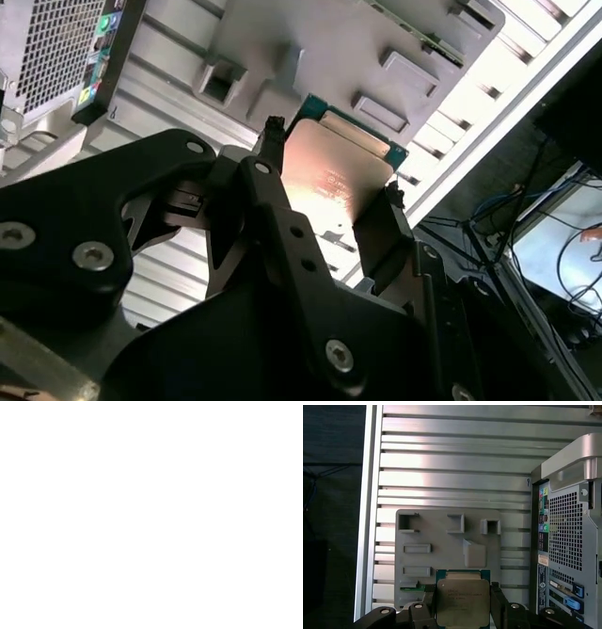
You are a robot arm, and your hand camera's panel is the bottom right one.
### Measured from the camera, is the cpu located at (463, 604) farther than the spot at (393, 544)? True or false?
False

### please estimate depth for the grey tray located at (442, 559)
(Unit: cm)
38.3 cm

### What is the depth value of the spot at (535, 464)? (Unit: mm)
399 mm

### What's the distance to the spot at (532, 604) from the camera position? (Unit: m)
0.374 m

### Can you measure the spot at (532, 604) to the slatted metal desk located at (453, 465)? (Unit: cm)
33.1 cm

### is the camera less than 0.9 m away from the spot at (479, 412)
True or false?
True

